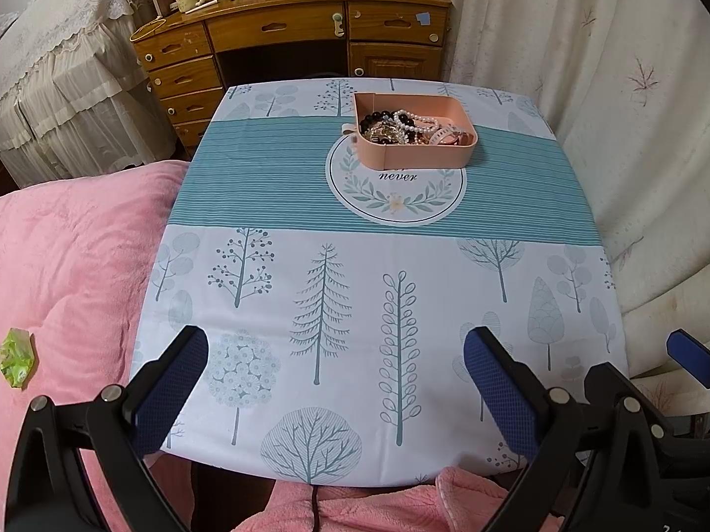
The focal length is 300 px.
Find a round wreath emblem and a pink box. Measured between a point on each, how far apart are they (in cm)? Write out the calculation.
Round wreath emblem: pixel (395, 190), depth ≈ 40.1 cm
Pink box: pixel (414, 151), depth ≈ 38.5 cm
Gap across the image ≈ 5.8 cm
Depth gap = 40.1 - 38.5 = 1.6 cm
Straight-line distance = √(gap across the image² + depth gap²) = √(5.8² + 1.6²) = 6.0 cm
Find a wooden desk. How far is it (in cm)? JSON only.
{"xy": [284, 32], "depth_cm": 85.5}
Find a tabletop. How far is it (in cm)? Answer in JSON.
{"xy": [284, 265], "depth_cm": 35.8}
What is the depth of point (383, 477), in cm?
23.3
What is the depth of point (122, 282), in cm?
52.3
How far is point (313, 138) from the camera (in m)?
0.464
